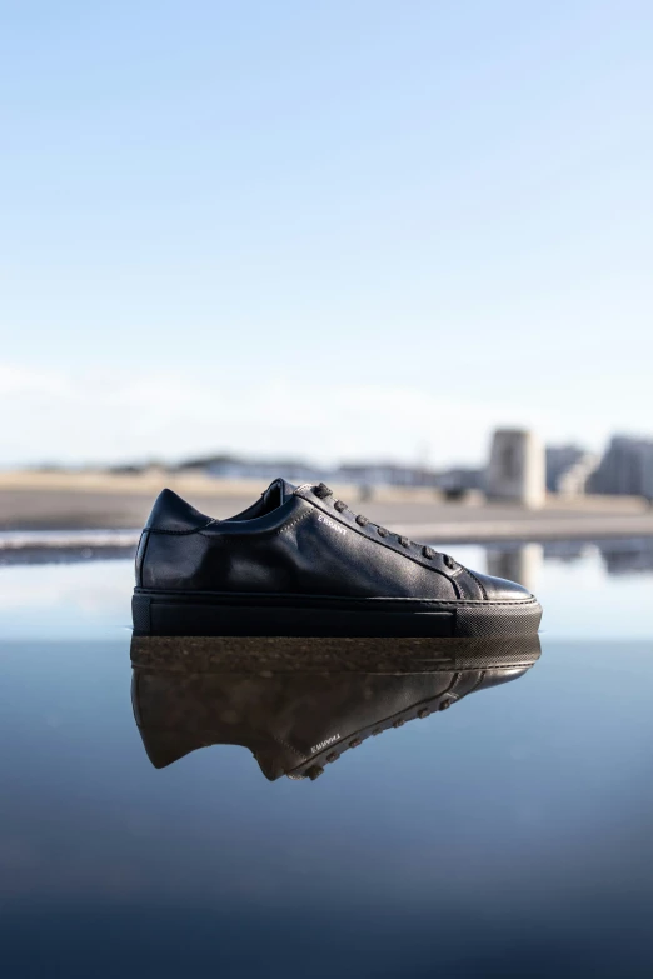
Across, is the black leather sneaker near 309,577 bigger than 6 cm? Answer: yes
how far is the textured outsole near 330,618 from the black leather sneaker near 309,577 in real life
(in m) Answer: 0.034 m
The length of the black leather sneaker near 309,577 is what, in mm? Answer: 294 mm
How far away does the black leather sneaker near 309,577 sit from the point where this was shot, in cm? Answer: 103.5 cm
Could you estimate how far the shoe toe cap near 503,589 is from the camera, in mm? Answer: 1086 mm
